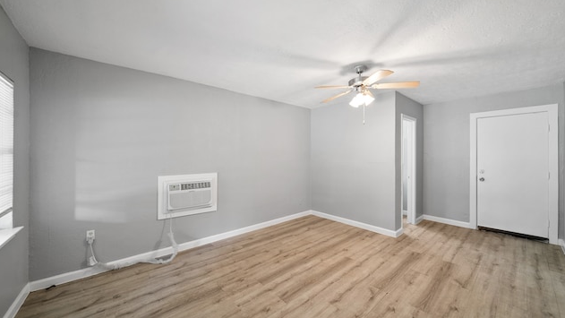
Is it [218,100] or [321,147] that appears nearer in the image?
[218,100]

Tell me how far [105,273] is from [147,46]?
2.42m

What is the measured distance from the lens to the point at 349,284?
2139mm

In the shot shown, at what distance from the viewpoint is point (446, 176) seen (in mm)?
3969

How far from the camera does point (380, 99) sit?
3487mm

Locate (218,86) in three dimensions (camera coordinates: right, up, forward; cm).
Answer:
(-96, 108, 317)

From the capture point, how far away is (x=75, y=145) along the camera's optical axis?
2.22 metres

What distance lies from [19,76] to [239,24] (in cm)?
194

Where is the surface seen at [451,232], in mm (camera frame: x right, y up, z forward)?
(2806, -1216, 3513)

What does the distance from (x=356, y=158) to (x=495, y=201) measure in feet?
7.60

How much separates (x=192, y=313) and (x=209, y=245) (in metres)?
1.30

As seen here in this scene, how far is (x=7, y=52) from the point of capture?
5.35 ft

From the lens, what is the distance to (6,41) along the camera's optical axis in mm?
1612

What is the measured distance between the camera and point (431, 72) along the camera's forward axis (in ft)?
8.41

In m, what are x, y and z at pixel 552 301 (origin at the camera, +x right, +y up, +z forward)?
(2.37, -1.24, 1.85)

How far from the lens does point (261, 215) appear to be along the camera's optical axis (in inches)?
150

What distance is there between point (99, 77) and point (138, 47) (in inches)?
27.4

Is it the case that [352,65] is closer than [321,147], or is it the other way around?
[352,65]

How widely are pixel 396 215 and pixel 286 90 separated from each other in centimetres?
263

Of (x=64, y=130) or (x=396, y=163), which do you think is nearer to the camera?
(x=64, y=130)

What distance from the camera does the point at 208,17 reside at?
63.1 inches

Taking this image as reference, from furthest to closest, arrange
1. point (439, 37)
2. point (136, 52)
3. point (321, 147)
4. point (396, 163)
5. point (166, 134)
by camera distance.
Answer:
point (321, 147)
point (396, 163)
point (166, 134)
point (136, 52)
point (439, 37)

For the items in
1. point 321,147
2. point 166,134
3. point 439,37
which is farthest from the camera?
point 321,147
